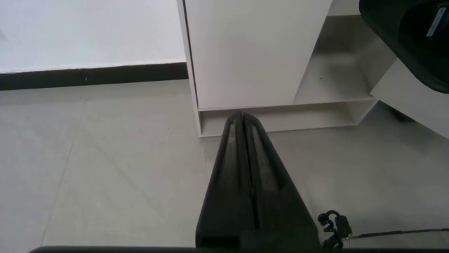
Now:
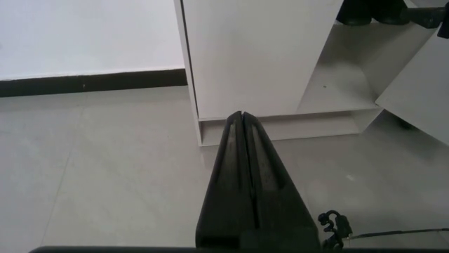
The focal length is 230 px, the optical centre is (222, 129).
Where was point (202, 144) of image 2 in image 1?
[202, 135]
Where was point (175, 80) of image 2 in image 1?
[176, 74]
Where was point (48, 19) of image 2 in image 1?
[51, 13]
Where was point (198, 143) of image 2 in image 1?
[198, 133]
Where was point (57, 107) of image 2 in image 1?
[60, 101]
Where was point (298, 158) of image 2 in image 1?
[295, 149]
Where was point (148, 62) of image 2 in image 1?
[148, 55]
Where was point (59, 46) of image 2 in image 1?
[61, 40]
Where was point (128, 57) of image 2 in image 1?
[128, 51]
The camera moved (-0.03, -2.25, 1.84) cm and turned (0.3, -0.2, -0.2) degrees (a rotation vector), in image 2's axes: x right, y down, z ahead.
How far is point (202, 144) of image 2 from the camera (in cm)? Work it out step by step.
Same point in image 1: (202, 135)
Lens distortion: small
With the camera's turn undone = (202, 135) rotated by (-0.3, 0.2, 0.2) degrees = (203, 136)
Disparity in y = 136 - 144 = -8 px, too small to triangulate
Estimated depth ≈ 69.7 cm
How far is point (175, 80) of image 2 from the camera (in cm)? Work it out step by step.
Same point in image 1: (176, 74)
Lens distortion: small
With the camera's turn undone = (176, 74) rotated by (-0.3, 0.2, 0.2) degrees = (177, 75)
Disparity in y = 75 - 80 = -5 px, too small to triangulate
Estimated depth ≈ 80.2 cm
